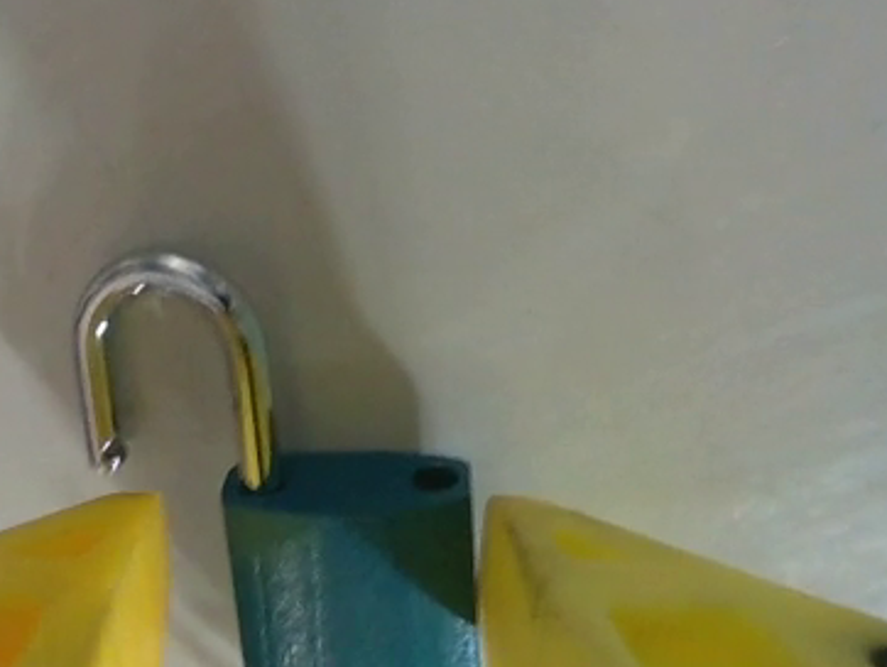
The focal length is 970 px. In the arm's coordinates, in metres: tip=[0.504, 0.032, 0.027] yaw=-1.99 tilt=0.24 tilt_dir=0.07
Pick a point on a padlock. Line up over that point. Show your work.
Padlock: at (354, 589)
Going straight down, the gripper lands at: (325, 540)
Offset right in the picture ≈ 0.003 m
Offset up in the picture ≈ -0.003 m
Picture right, in the arm's axes = (cos(yaw), sin(yaw)) = (cos(-1.99), sin(-1.99)) = (-0.407, -0.913)
Picture up, in the arm's axes = (-sin(yaw), cos(yaw)) = (0.913, -0.407)
Move = offset right · picture right + offset up · picture up = 0.003 · (-0.407, -0.913) + (-0.003) · (0.913, -0.407) = (-0.004, -0.002) m
New position = tip + move = (0.504, 0.032) + (-0.004, -0.002) = (0.500, 0.030) m
Length of the move = √((-0.004)² + (-0.002)²) = 0.004 m
Lined up to begin with (within 0.02 m)? 0.004 < 0.02, so yes
